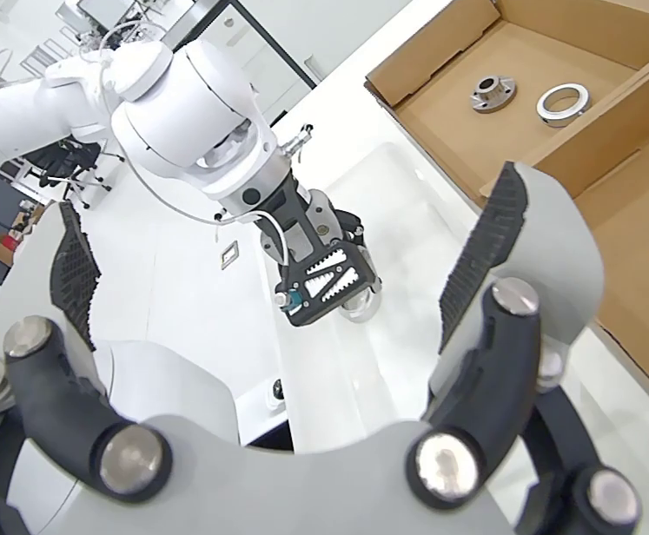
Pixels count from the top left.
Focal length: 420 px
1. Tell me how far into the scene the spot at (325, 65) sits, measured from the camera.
That's 1049 mm.
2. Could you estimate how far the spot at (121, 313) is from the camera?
2598 mm.
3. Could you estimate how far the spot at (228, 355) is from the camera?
Roughly 1695 mm.
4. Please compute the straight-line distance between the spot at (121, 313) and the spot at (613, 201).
2726 mm or so.
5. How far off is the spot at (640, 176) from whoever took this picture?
About 361 mm.
